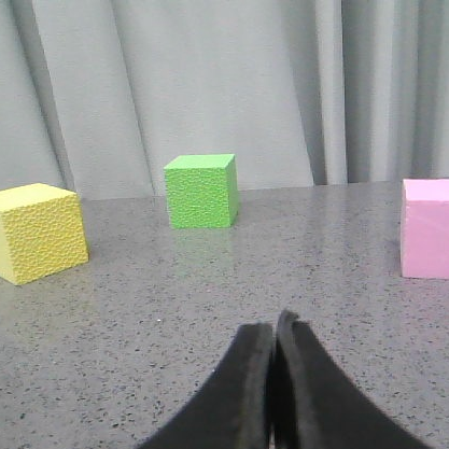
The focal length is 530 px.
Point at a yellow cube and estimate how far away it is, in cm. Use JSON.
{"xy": [29, 226], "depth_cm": 40.0}
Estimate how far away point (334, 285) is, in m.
0.377
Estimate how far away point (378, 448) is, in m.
0.068
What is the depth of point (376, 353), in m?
0.294
